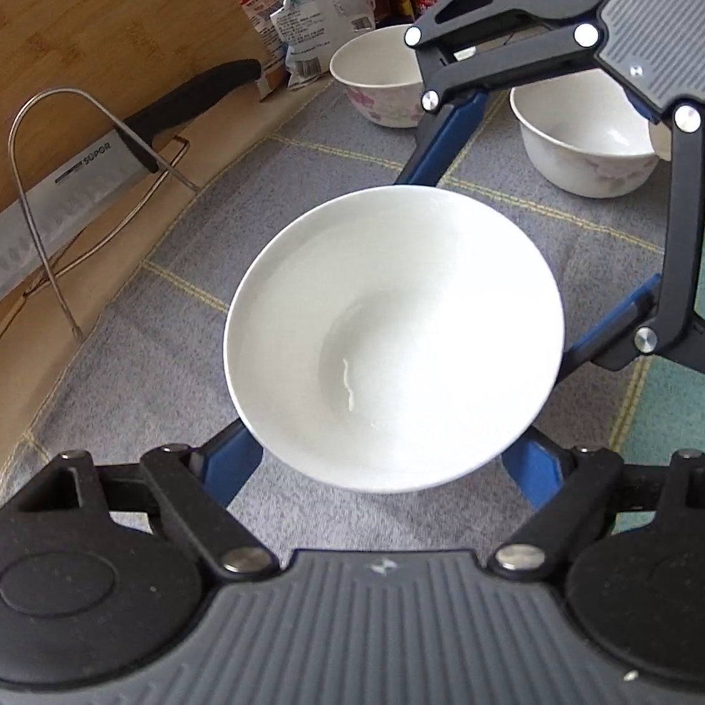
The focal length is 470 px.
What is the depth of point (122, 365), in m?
0.26
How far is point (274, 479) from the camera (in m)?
0.20
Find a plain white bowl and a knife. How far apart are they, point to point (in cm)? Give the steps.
Plain white bowl: pixel (394, 344), depth: about 17.5 cm
Knife: pixel (81, 189), depth: about 25.3 cm
Difference in the image plane: about 22.3 cm
Depth difference = 25.3 - 17.5 = 7.8 cm
Distance = sqrt(difference in the image plane^2 + depth difference^2) = sqrt(22.3^2 + 7.8^2) = 23.6 cm
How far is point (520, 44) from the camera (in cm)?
12.3
